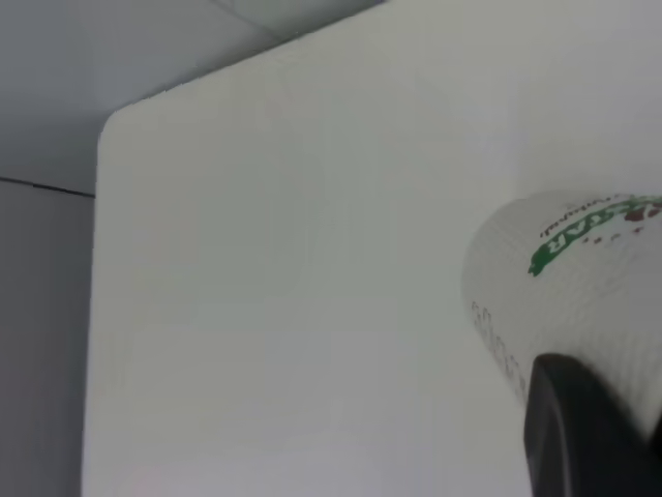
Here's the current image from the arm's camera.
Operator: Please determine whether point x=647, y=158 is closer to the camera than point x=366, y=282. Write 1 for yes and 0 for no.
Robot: 1
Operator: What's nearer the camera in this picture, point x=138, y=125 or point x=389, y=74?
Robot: point x=389, y=74
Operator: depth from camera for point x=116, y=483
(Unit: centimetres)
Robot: about 49.9 cm
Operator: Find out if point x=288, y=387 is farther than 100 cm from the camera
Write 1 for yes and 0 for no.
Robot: 0
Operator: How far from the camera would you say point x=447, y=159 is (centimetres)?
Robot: about 36.1 cm
